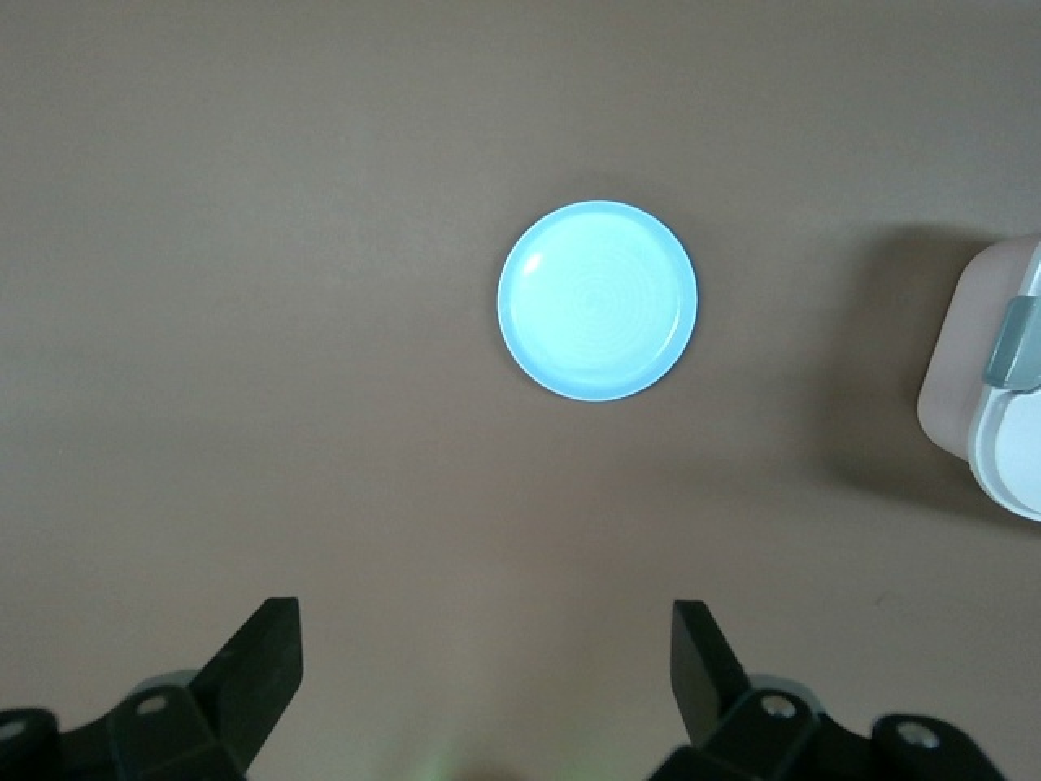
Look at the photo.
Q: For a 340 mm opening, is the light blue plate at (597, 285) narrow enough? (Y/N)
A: Y.
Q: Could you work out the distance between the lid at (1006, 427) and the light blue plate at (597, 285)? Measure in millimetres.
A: It comes to 338 mm.
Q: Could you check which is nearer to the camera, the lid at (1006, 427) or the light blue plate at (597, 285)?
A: The lid is the nearer one.
